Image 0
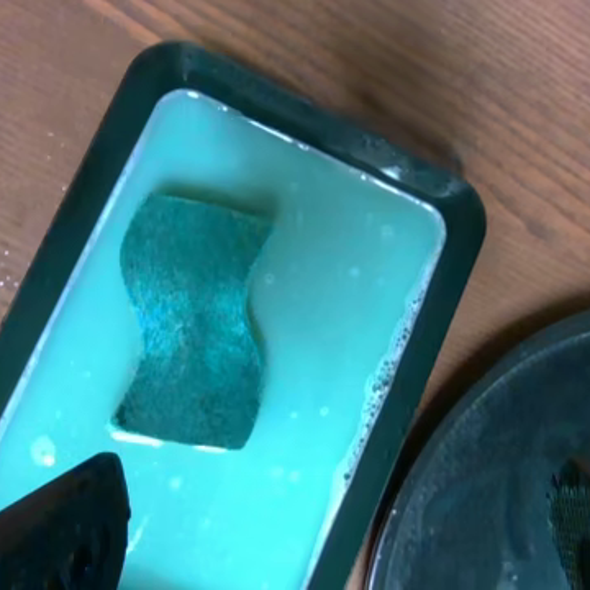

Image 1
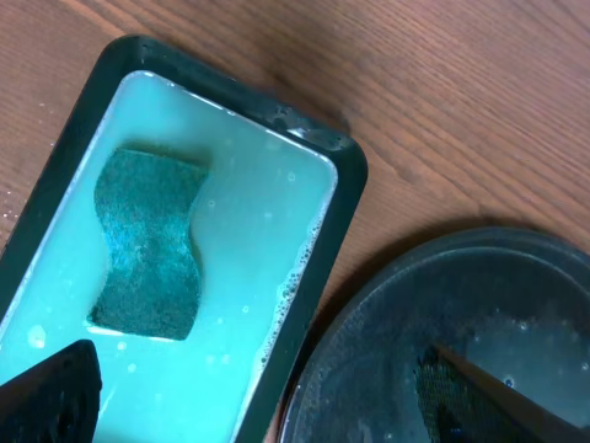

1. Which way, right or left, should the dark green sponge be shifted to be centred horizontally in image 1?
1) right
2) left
1
